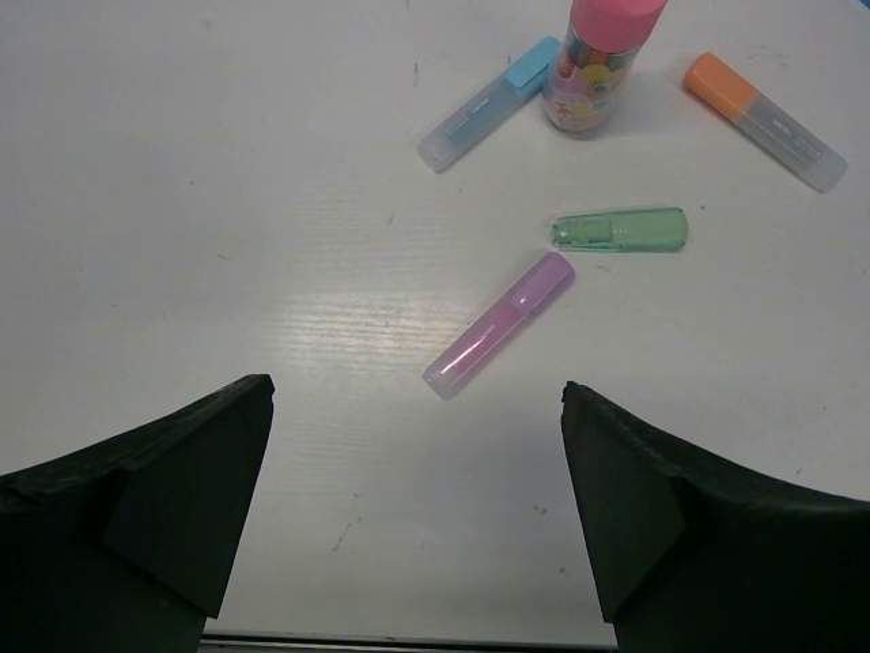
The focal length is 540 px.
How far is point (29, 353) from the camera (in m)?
0.36
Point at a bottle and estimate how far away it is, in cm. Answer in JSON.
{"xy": [608, 30], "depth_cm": 25.0}
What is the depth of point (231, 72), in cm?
36.9
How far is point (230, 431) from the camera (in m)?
0.12
